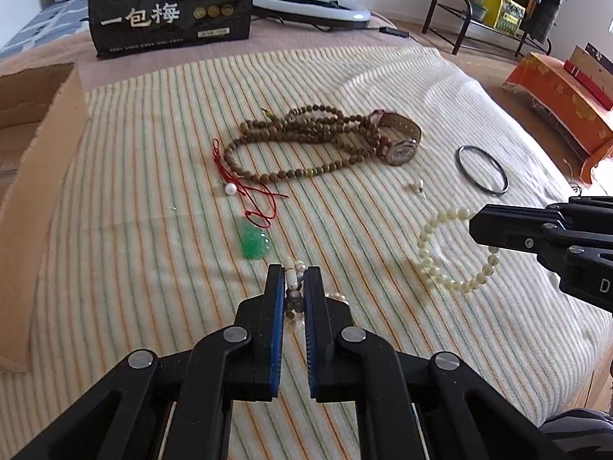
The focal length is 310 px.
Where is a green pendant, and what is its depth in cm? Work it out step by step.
Location: (256, 243)
Edge pixels: (252, 223), (258, 259)
Size in the image = √((258 - 252)² + (259 - 223)²) = 36 px
Actual size ≈ 2.4 cm
Distance from the camera = focal length × actual size / size in the image = 310 × 2.4 / 36 = 20.7 cm
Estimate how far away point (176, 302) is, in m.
0.161
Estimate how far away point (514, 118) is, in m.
1.140
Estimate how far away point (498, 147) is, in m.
0.319
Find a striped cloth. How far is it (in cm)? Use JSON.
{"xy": [143, 264], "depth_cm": 17.2}
